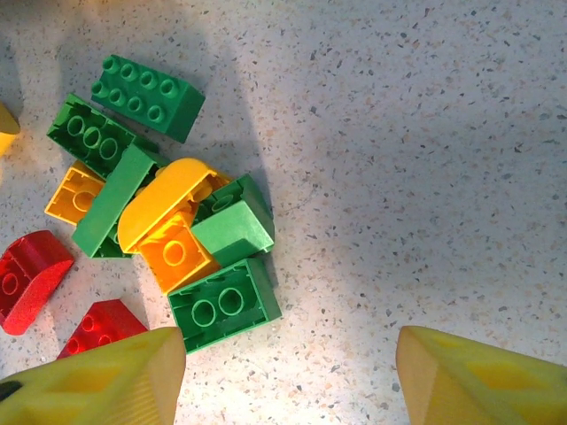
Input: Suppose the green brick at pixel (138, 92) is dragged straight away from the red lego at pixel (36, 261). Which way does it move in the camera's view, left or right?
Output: right
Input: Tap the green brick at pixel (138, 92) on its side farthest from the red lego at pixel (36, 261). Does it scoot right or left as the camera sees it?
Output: left
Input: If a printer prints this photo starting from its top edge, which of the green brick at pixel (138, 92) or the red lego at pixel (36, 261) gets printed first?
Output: the green brick
